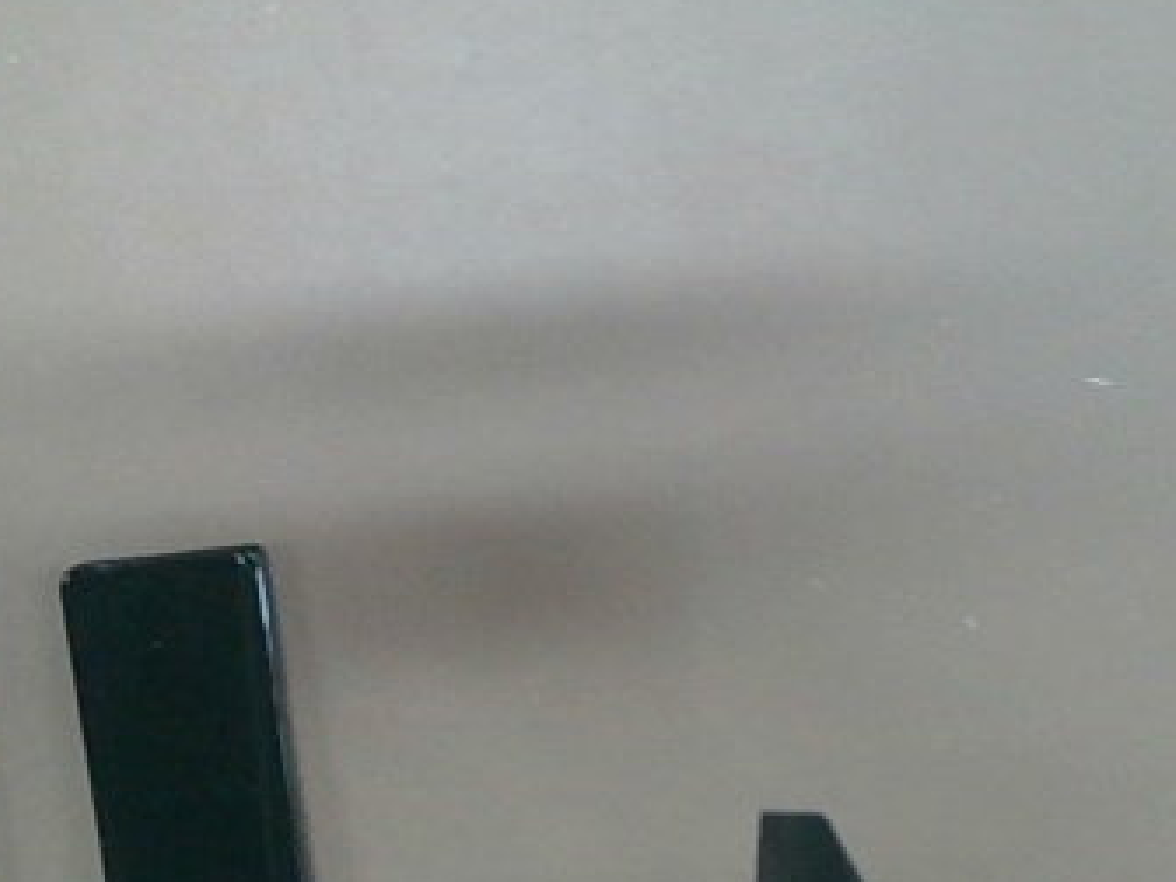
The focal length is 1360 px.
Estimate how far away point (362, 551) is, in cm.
47.3
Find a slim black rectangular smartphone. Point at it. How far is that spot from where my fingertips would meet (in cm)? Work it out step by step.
Where the fingertips would meet: at (374, 841), depth ≈ 16.4 cm
Slim black rectangular smartphone: at (169, 638), depth ≈ 47.1 cm
Ahead = object depth - fingertip depth = 47.1 - 16.4 = 30.7 cm
Right of the fingertips ≈ -9.2 cm
Down from the fingertips ≈ 4.1 cm
Distance = √(ahead² + right² + down²) = √(30.7² + (-9.2)² + 4.1²) = 32.3 cm
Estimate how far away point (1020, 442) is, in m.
0.46
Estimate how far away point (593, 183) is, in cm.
45.6
